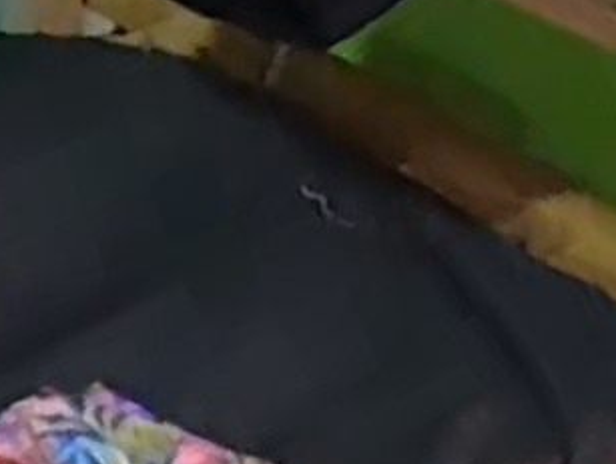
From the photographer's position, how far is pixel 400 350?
79.3 centimetres

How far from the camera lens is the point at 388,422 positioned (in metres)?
0.716

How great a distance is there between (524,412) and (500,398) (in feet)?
0.047

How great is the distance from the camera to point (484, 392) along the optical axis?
74.6 centimetres

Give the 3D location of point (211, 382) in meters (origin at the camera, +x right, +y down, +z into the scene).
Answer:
(-0.053, 0.082, 0.760)

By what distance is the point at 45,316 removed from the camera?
2.619 ft

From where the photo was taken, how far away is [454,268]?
0.816 meters

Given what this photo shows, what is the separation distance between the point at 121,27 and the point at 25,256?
1.172ft

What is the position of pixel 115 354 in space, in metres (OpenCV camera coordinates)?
(-0.109, 0.070, 0.781)

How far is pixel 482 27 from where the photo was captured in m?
1.155

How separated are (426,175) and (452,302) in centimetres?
15.8

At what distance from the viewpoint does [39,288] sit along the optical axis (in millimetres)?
802

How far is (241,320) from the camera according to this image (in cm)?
78.8

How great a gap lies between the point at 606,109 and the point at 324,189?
11.38 inches

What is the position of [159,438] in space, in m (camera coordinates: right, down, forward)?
(-0.066, 0.092, 0.618)

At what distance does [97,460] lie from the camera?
0.611m
